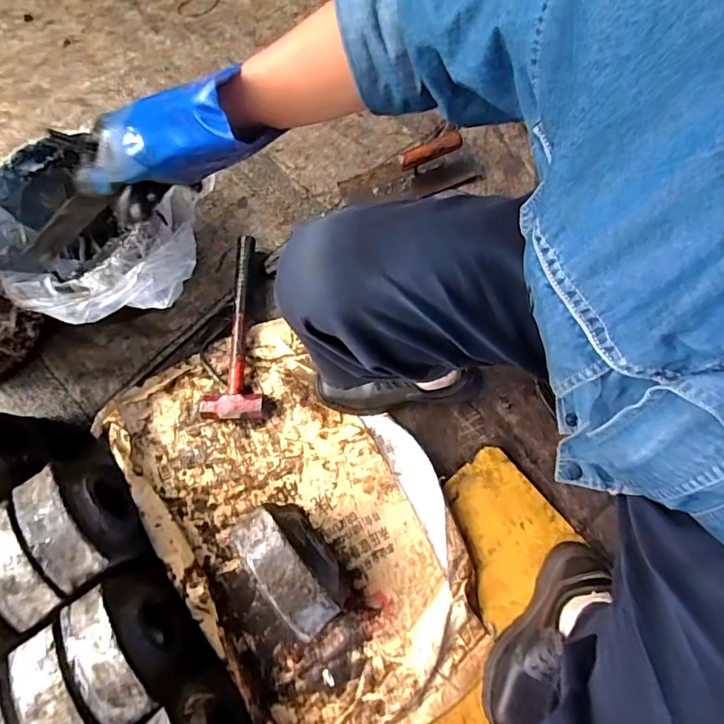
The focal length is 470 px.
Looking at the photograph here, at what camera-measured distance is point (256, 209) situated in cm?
88.2

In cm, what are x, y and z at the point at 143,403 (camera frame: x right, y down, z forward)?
(-36.7, 6.8, 78.6)

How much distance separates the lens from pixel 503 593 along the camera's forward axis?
741mm

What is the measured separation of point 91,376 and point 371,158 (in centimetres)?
65.1

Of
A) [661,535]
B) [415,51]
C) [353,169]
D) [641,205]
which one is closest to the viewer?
[641,205]

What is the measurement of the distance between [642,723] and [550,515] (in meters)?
0.43

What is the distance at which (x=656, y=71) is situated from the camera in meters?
0.20

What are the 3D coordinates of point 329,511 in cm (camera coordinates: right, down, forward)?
(-5.3, 23.3, 76.3)

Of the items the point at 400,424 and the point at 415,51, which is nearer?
the point at 415,51

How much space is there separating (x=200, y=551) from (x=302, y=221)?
59.7 centimetres

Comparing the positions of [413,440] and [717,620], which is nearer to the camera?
[717,620]

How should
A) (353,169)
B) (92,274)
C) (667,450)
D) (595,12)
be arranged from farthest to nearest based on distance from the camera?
(353,169)
(92,274)
(667,450)
(595,12)

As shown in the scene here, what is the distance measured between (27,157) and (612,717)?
3.271 ft

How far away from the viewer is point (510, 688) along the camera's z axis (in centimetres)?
67.6

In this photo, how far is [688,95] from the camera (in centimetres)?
20.0

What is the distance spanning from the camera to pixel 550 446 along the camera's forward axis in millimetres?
789

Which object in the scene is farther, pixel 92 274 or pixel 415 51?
pixel 92 274

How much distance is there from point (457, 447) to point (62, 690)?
595 millimetres

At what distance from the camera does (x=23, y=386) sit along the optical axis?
804mm

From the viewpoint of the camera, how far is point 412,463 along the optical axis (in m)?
0.77

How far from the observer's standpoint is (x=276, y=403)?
80.2 centimetres

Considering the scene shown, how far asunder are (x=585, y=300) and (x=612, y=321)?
0.058 ft

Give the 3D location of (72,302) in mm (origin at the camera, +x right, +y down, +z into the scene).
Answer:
(-414, -85, 658)
